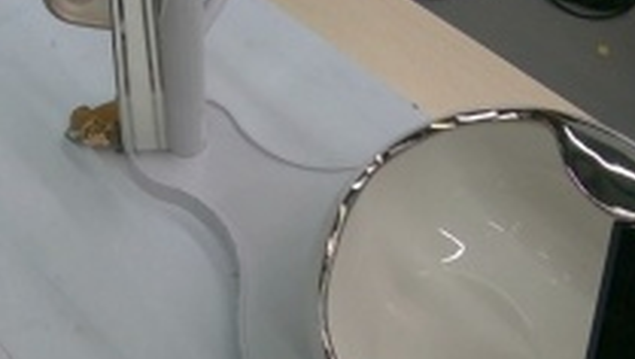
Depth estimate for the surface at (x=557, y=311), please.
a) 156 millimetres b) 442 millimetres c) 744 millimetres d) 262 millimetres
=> d) 262 millimetres
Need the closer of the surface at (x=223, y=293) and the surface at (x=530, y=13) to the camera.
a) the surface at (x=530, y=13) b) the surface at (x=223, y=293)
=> b) the surface at (x=223, y=293)
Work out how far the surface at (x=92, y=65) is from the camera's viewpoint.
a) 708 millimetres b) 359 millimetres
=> b) 359 millimetres
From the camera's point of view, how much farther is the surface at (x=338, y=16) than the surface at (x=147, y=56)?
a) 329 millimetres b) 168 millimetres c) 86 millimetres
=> b) 168 millimetres
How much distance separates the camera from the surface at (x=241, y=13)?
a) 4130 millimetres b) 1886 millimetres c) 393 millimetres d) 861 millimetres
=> c) 393 millimetres
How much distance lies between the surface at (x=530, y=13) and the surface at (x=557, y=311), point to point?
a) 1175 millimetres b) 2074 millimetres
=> a) 1175 millimetres
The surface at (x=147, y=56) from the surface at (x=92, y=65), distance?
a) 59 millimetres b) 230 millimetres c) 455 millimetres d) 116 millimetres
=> d) 116 millimetres
